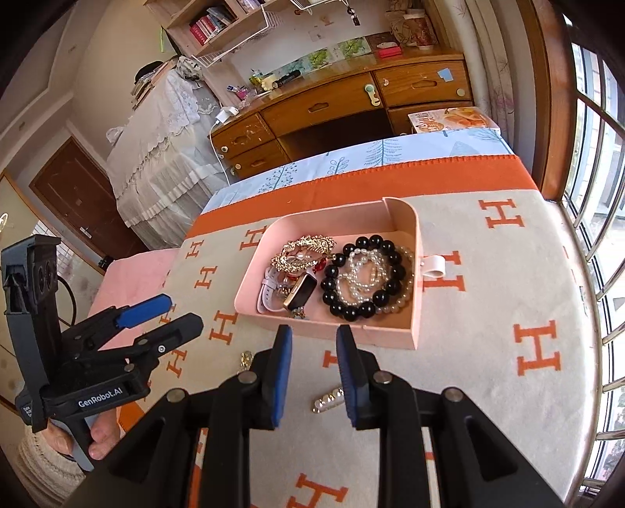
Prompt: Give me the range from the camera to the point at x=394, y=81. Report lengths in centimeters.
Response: Approximately 59.9 centimeters

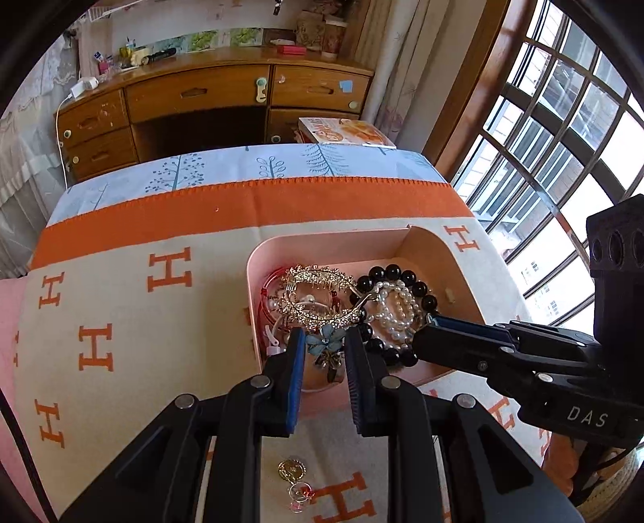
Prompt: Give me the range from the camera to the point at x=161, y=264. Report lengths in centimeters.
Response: Approximately 20.1 centimeters

